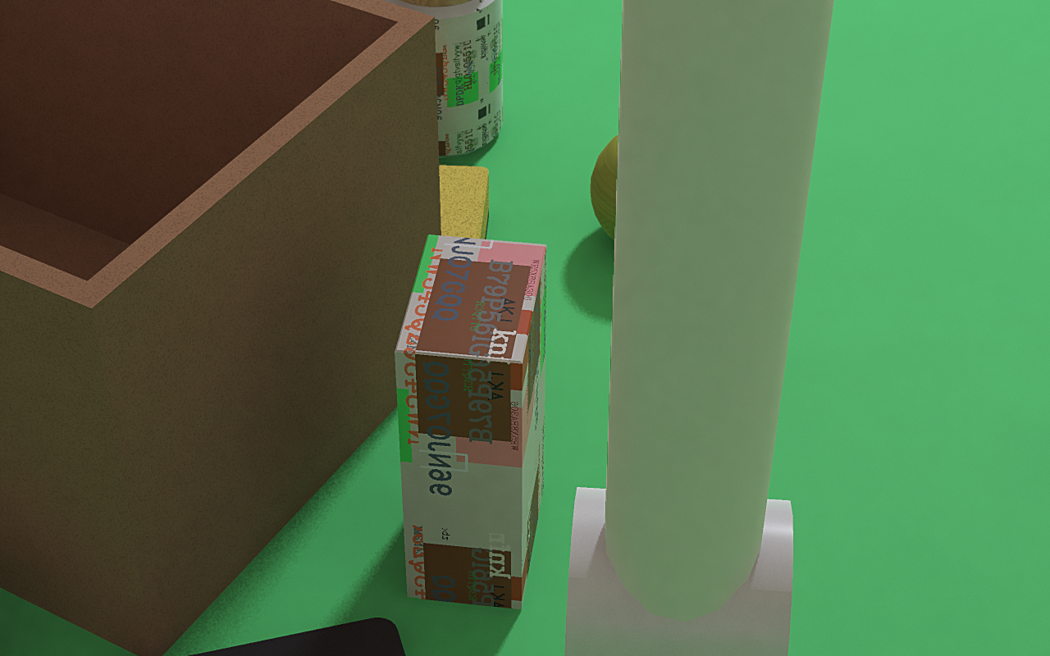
What is the distance between the camera and the point at <402, 172>?
A) 141.3 inches
B) 21.1 inches
C) 75.0 inches
D) 39.7 inches
D) 39.7 inches
From the camera, how far is the box near <472, 419>?
A) 35.6 inches
B) 20.3 inches
A) 35.6 inches
I want to know how far the point at <346, 33> is from the camera.
A) 39.5 inches
B) 19.2 inches
A) 39.5 inches
checking depth order, the point at <179, 411> or the point at <746, 327> nearer the camera?
A) the point at <746, 327>
B) the point at <179, 411>
A) the point at <746, 327>
